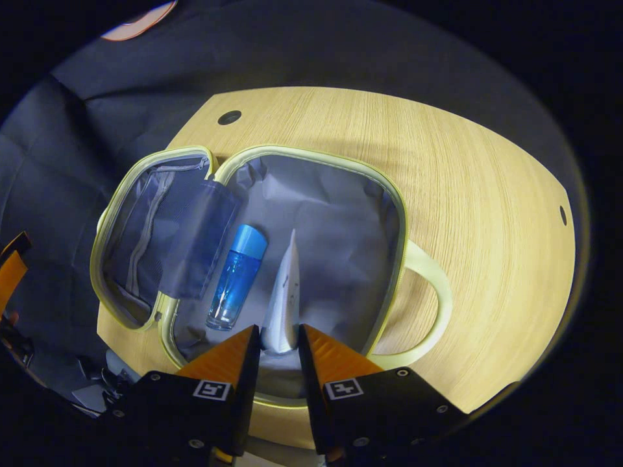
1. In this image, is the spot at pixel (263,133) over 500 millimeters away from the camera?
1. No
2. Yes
1.
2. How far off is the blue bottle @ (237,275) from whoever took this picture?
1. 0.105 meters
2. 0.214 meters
2.
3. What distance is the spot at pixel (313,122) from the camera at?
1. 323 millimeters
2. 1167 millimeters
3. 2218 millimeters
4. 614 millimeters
1.
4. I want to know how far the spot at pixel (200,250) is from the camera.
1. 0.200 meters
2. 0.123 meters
1.
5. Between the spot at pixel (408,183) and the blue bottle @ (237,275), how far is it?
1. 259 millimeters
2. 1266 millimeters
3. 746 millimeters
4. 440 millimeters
1.
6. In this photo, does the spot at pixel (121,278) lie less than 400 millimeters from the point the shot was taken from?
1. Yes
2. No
1.
